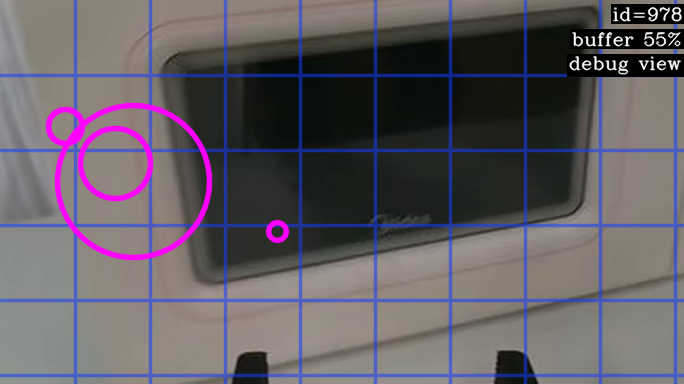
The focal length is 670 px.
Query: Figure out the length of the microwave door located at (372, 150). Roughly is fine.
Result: ~225 millimeters
